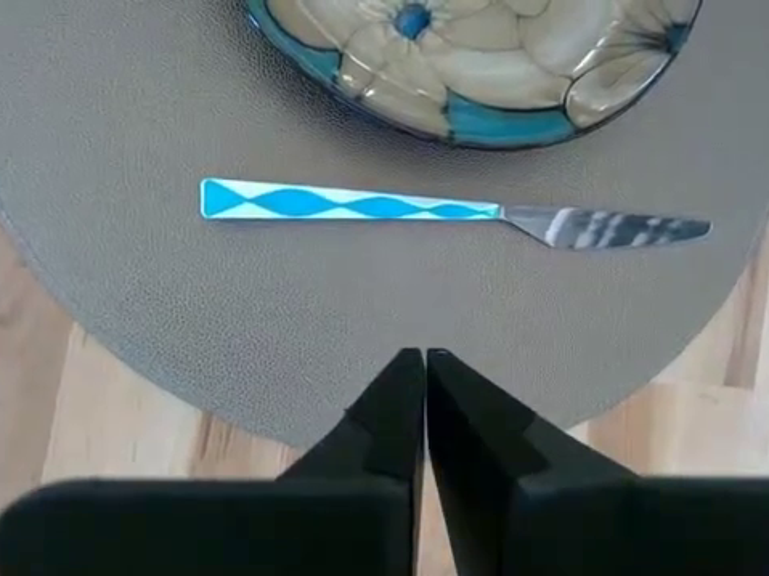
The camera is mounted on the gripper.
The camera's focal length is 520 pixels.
Q: quick one: in the image, would the flower-patterned plate at x=485, y=73 go down or up to get to the knife at x=567, y=227?
1) up 2) down
A: 2) down
Q: Which side of the jaws is the knife at x=567, y=227 on in the picture, left or right?
1) left 2) right
A: 2) right
Q: Looking across the image horizontally, which side of the flower-patterned plate at x=485, y=73 are the gripper fingers on?
1) right 2) left
A: 2) left
